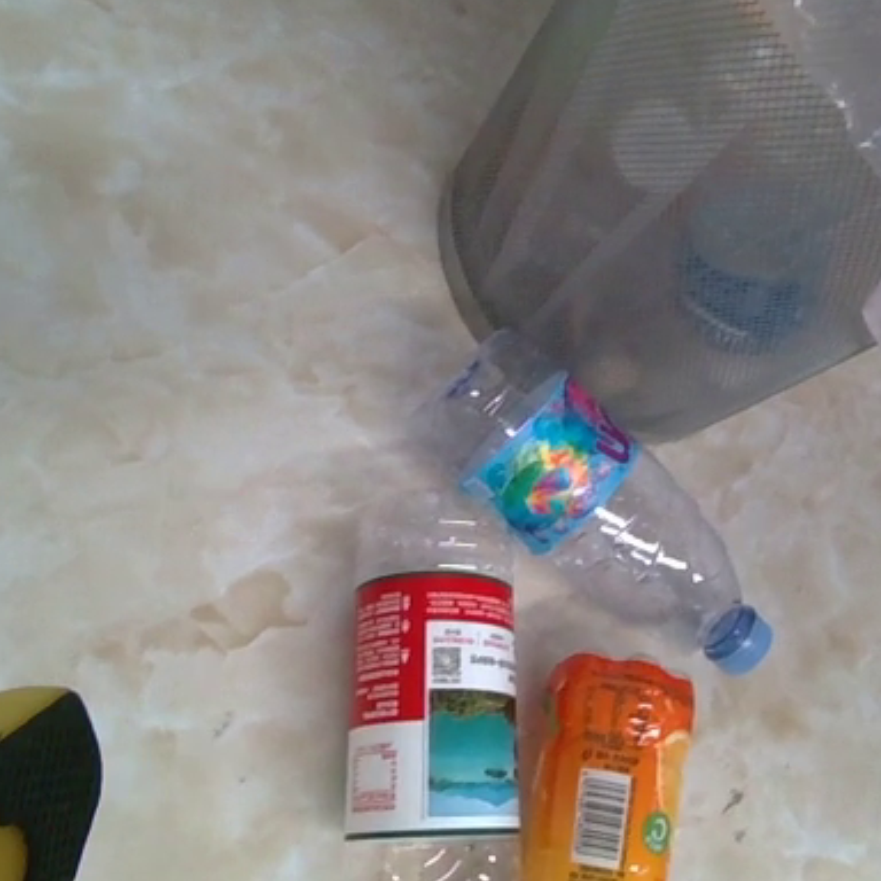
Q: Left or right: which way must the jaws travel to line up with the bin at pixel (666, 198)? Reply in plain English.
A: Compared with the jaws, the bin at pixel (666, 198) is off to the right.
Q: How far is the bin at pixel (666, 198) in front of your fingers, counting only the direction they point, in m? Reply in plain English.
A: Looking down the gripper's axis, the fingertips are behind the bin at pixel (666, 198) by 0.285 meters.
